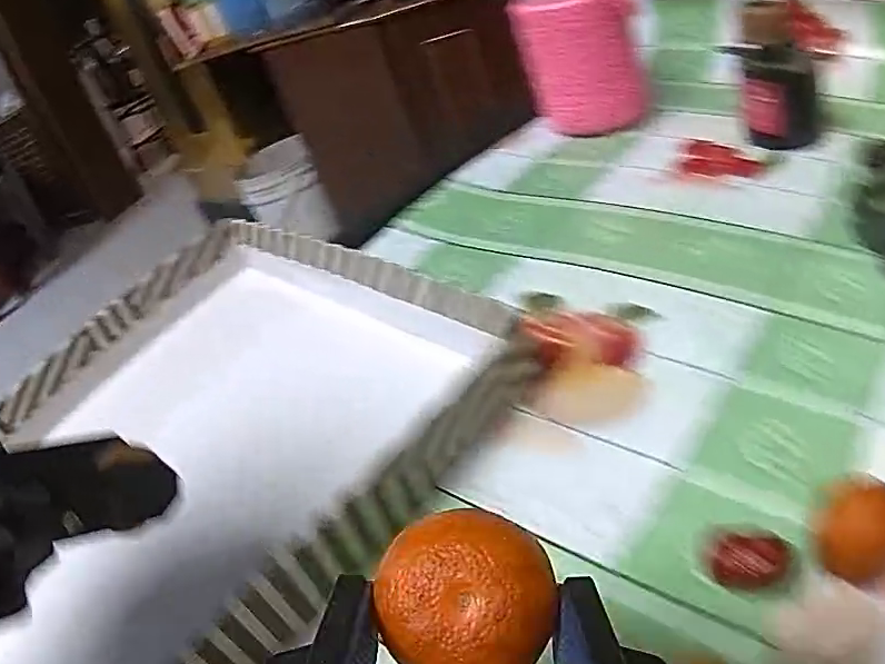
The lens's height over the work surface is 19.1 cm.
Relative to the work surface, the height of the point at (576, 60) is 5.7 cm.
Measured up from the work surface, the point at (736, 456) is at 0.0 cm.
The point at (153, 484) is 7.6 cm above the work surface.
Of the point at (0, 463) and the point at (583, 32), the point at (583, 32) is lower.
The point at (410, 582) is 9.5 cm above the work surface.
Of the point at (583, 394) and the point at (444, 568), the point at (583, 394) is lower.
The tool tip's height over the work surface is 7.7 cm.
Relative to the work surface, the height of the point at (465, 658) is 8.7 cm.
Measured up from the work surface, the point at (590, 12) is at 9.0 cm.
